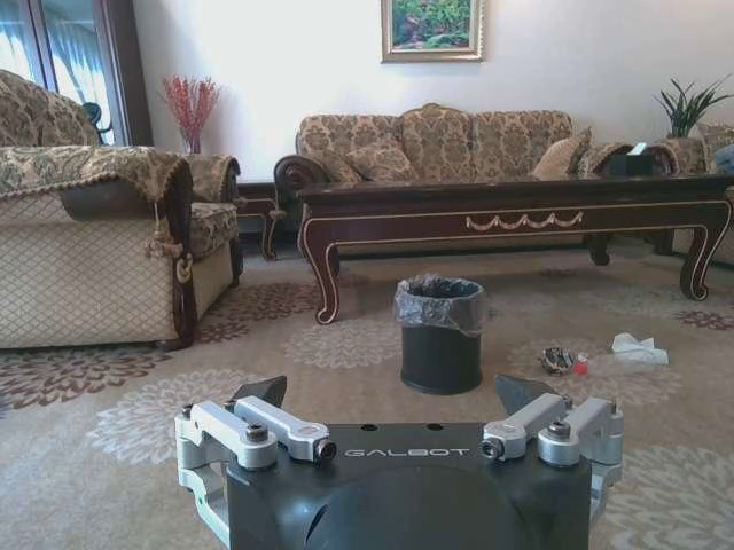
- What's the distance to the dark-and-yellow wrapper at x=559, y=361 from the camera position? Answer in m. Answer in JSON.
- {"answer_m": 1.30}
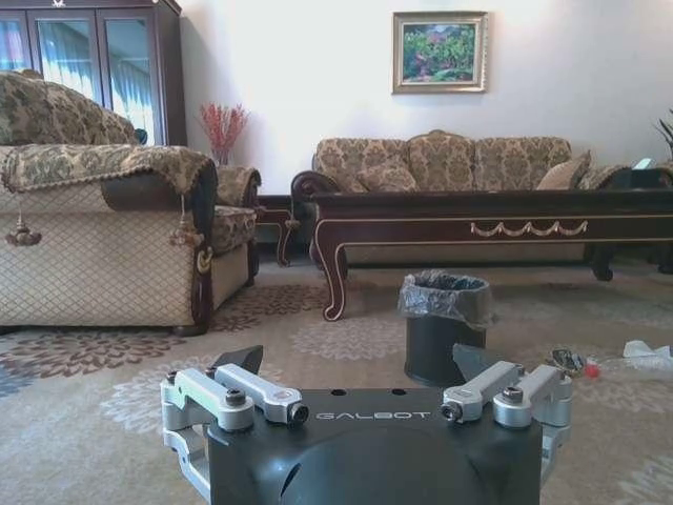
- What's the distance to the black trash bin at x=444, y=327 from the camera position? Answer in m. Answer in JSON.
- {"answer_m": 1.07}
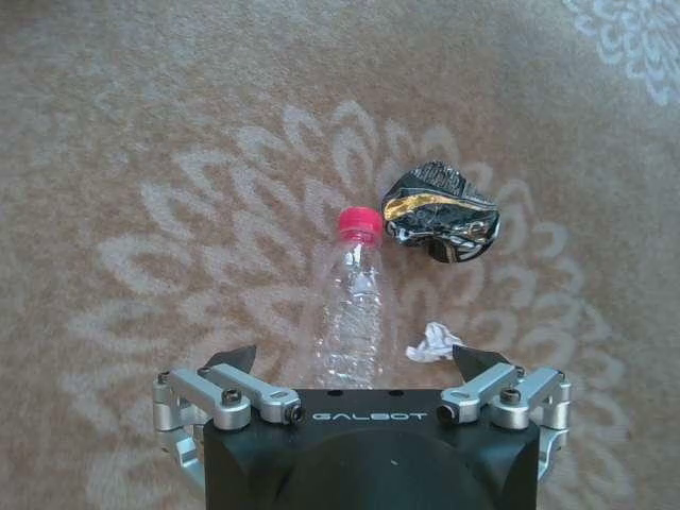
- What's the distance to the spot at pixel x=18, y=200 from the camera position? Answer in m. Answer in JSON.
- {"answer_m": 0.27}
